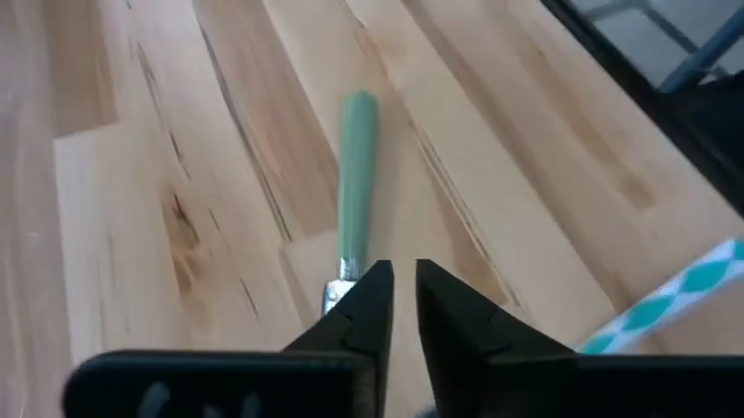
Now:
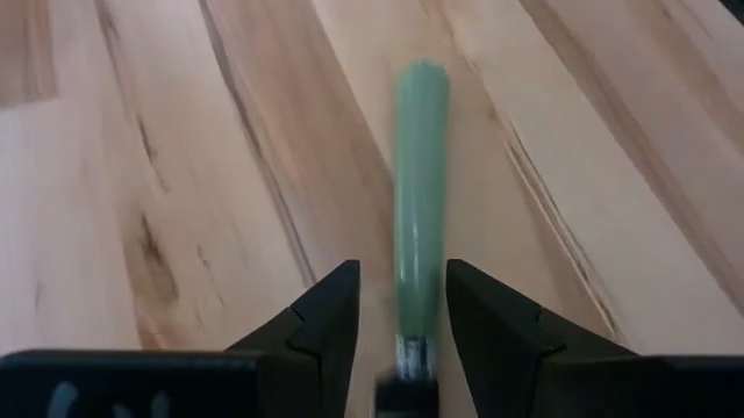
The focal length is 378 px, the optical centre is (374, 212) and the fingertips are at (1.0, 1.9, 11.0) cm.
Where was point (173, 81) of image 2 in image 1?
[193, 109]
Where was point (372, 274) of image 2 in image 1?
[325, 226]
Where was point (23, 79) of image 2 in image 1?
[96, 111]
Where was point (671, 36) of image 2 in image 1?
[545, 73]
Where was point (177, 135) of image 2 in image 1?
[196, 143]
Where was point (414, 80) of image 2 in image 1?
[354, 106]
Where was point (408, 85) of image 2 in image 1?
[350, 110]
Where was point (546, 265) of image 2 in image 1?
[447, 230]
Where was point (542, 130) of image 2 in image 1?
[445, 134]
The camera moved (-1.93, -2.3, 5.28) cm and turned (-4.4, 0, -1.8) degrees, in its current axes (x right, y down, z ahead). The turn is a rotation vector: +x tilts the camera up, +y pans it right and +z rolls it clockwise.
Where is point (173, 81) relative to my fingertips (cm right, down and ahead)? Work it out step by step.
Same point in image 1: (193, 109)
Lens distortion: small
Corrected for the turn = (193, 109) rotated by (4.4, 0, 1.8) degrees = (192, 71)
Disparity in x = 192 − 173 = 19 px
Pixels from centre = 192 − 374 = -182 px
Depth = (focal length × move right − pixels from centre × move ahead) ÷ disparity = (378 × (-1.93) − (-182) × 5.28) ÷ 19 = (-729.54 − (-960.96)) ÷ 19 = 231.42 ÷ 19 = 12.2 cm
Right of the camera = (x − centre x) × depth ÷ focal length = (173 − 374) × 12.2 ÷ 378 = -6.5 cm
Down from the camera = (y − centre y) × depth ÷ focal length = (81 − 212) × 12.2 ÷ 378 = -4.2 cm
Offset = (right, down, depth) − fingertips = (-6.5, -4.2, 12.2) − (1.0, 1.9, 11.0) = (-7.5, -6.1, 1.2) cm
Between the fingers? no
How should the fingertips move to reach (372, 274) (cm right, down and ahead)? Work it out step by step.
Same point in image 1: (325, 226)
Lens distortion: small
Corrected for the turn = (325, 226) rotated by (4.4, 0, 1.8) degrees = (325, 195)
Disparity in y = 195 − 274 = -79 px
Pixels from centre = 195 − 212 = -17 px
Depth = (focal length × move down − pixels from centre × move ahead) ÷ disparity = (378 × (-2.3) − (-17) × 5.28) ÷ (-79) = (-869.4 − (-89.76)) ÷ (-79) = -779.64 ÷ (-79) = 9.9 cm
Right of the camera = (x − centre x) × depth ÷ focal length = (372 − 374) × 9.9 ÷ 378 = -0.1 cm
Down from the camera = (y − centre y) × depth ÷ focal length = (274 − 212) × 9.9 ÷ 378 = 1.6 cm
Offset = (right, down, depth) − fingertips = (-0.1, 1.6, 9.9) − (1.0, 1.9, 11.0) = (-1.1, -0.3, -1.1) cm
Between the fingers? yes
